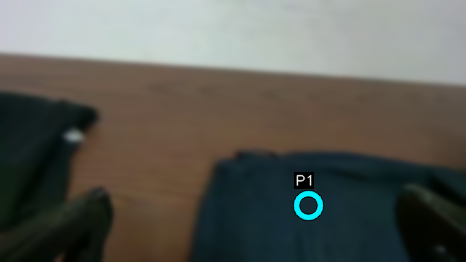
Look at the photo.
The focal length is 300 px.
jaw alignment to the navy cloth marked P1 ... 0.057 metres right and 0.173 metres down
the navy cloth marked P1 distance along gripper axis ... 0.165 metres
